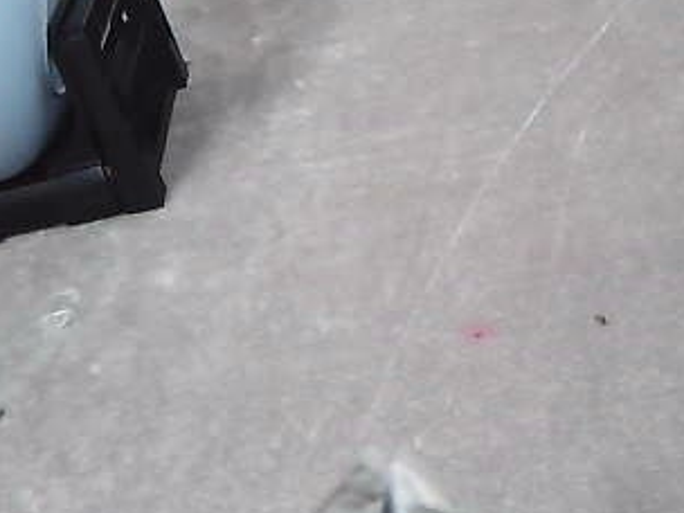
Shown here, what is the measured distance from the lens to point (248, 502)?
0.280m

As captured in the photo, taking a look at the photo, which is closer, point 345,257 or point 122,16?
point 345,257

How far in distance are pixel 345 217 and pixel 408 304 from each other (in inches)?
2.40

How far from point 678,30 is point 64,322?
0.271 m

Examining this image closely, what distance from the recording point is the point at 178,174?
43.4 cm

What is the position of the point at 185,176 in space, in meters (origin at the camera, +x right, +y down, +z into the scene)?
(-0.065, -0.033, 0.430)

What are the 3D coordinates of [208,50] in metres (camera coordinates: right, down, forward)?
(-0.068, -0.105, 0.524)

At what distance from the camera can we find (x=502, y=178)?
37.0 centimetres

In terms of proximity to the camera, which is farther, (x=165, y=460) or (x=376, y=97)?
(x=376, y=97)

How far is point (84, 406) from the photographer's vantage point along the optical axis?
1.086 feet

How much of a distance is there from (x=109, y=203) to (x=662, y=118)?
220mm

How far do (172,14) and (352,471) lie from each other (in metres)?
0.366

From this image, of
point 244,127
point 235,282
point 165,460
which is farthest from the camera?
point 244,127

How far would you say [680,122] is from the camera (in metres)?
0.367

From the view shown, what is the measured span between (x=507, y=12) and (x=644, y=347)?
23.4cm

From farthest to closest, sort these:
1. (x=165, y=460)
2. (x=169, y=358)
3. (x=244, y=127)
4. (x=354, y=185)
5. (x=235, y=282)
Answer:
1. (x=244, y=127)
2. (x=354, y=185)
3. (x=235, y=282)
4. (x=169, y=358)
5. (x=165, y=460)

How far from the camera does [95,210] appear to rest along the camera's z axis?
0.419m

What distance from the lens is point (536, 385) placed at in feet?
0.940

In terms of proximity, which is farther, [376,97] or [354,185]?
[376,97]

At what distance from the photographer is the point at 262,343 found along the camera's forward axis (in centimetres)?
33.2

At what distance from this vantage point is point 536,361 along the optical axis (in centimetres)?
29.4

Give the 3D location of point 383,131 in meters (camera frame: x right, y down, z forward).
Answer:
(0.017, -0.052, 0.419)

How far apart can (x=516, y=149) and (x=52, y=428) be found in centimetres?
19.3
